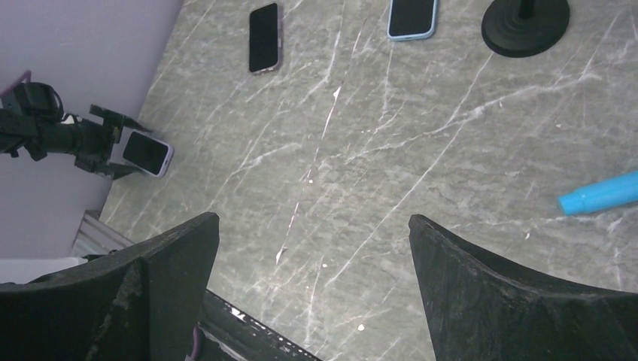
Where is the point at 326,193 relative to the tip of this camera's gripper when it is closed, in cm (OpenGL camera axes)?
(0.8, -0.6, -40.1)

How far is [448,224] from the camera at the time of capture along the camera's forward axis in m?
0.47

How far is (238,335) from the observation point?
0.56 meters

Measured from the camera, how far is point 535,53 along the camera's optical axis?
0.46 metres

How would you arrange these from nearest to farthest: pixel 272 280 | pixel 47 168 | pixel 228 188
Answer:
pixel 272 280
pixel 228 188
pixel 47 168

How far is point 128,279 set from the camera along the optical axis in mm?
82

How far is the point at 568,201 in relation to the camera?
392 millimetres

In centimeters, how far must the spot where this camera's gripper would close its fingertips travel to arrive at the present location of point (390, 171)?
38.1

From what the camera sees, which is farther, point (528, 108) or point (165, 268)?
point (528, 108)

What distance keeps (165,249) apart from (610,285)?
487mm

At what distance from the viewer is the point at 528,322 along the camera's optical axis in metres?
0.06

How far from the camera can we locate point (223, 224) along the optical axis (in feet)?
2.05

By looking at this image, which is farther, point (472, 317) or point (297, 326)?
point (297, 326)

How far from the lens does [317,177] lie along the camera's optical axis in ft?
1.84

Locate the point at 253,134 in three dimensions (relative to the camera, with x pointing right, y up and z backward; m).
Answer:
(-0.138, 0.087, -0.637)

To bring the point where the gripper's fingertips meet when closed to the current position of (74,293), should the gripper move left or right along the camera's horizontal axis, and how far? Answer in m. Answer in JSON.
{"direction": "left", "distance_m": 0.045}

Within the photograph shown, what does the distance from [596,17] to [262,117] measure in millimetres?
537

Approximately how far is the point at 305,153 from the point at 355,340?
31.2 cm

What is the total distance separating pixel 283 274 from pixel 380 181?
0.23m

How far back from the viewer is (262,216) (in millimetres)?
592

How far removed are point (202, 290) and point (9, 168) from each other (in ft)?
2.56

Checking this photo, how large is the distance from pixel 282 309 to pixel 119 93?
25.38 inches

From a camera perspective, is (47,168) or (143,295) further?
(47,168)

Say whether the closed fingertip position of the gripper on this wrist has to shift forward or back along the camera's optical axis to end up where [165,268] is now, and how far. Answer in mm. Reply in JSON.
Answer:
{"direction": "back", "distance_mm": 48}

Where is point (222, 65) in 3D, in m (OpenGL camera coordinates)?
(-0.224, 0.248, -0.709)

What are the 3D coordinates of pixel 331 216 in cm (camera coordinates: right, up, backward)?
(1.1, -6.1, -53.9)

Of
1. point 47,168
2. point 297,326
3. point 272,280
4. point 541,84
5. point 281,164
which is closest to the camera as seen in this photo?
point 541,84
